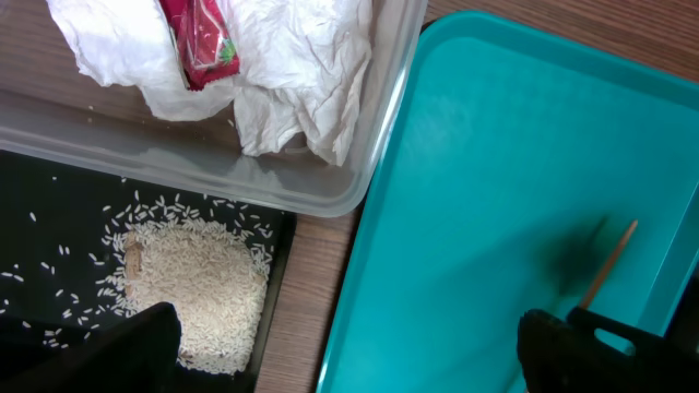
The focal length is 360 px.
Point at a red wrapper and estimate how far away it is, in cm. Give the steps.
Pixel: (210, 61)
Endpoints: (175, 46), (226, 30)
Span in the image = sqrt((226 - 175)^2 + (46 - 30)^2) = 53 px
Real span ≈ 3.3 cm
Distance = focal length * real span / span in the image = 360 * 3.3 / 53 = 22.4 cm
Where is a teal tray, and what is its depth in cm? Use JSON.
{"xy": [544, 142], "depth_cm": 28.8}
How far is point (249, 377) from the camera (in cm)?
30.1
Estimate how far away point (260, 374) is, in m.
0.305
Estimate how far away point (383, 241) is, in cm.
29.0
